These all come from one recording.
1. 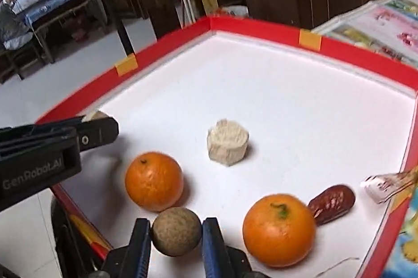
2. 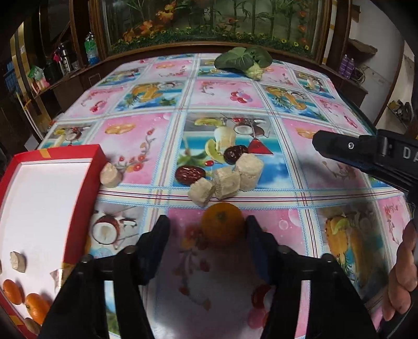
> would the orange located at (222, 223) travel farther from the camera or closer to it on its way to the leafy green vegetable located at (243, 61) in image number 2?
farther
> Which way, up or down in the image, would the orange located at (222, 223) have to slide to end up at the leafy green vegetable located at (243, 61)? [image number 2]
up
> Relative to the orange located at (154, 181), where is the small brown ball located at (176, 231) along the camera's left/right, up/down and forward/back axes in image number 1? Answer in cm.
1.1 to the right, then 1.9 down, then 3.0 back
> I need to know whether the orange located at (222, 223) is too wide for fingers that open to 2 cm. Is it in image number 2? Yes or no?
Yes
